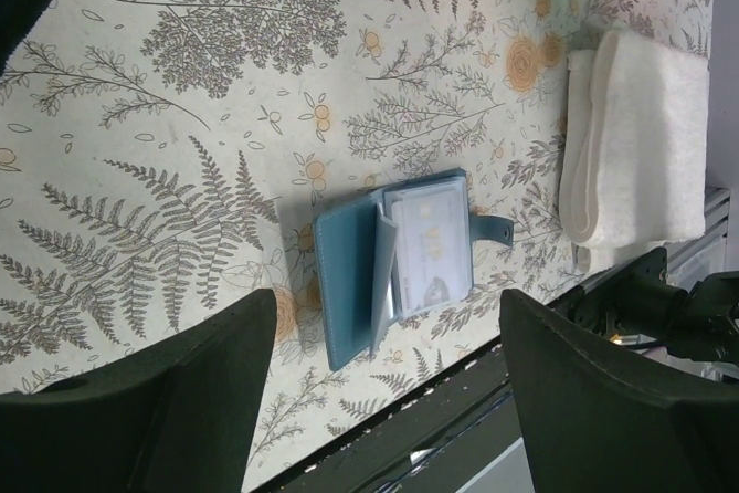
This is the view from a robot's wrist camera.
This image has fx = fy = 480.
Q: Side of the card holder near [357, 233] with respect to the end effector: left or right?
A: Left, I think.
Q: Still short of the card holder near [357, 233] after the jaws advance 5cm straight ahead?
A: yes
